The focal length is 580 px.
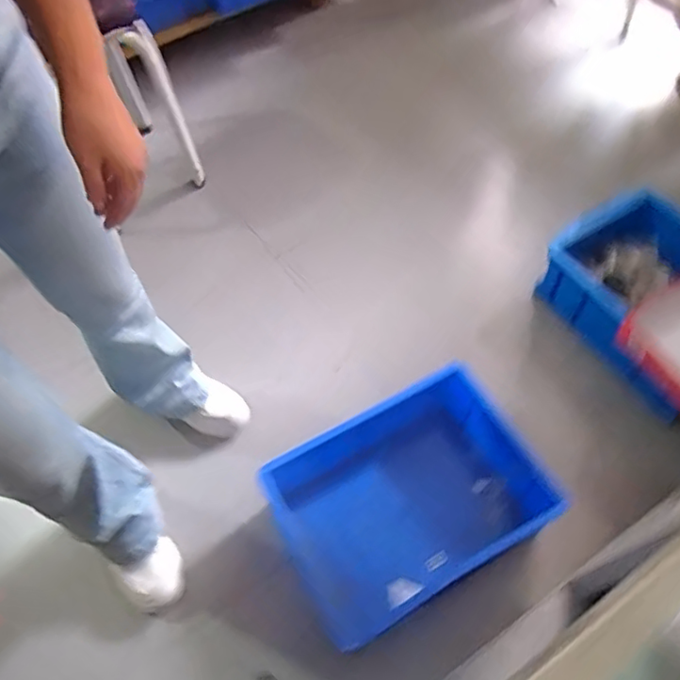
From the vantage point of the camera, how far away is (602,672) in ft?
1.343

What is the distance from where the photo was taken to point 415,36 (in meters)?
2.014

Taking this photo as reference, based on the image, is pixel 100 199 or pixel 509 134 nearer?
pixel 100 199

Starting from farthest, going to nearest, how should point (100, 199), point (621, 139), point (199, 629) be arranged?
point (621, 139) → point (199, 629) → point (100, 199)

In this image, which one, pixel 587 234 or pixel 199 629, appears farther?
pixel 587 234

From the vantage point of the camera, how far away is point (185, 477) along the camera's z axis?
107.8cm

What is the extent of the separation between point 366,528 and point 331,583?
0.374ft

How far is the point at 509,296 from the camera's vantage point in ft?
4.591

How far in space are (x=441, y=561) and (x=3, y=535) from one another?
78.8 centimetres

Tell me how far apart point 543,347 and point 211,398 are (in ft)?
2.426

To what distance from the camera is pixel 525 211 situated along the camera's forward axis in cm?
148.3

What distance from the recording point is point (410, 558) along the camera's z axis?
100.9 centimetres

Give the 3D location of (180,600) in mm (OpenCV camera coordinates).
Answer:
(-269, 439, 973)

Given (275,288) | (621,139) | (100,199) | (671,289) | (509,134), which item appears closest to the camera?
(100,199)

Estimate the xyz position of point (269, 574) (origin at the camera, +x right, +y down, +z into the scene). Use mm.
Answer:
(-120, 402, 989)

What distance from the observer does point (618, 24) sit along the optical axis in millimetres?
1827

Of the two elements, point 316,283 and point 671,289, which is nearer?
point 671,289

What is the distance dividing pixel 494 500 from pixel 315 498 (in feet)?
1.070

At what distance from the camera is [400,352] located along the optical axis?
50.82 inches

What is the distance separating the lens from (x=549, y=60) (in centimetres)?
197.0

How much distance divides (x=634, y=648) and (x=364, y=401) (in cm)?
84.7

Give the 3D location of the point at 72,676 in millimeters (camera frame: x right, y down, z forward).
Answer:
(-433, 546, 938)

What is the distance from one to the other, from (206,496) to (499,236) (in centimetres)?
94.5
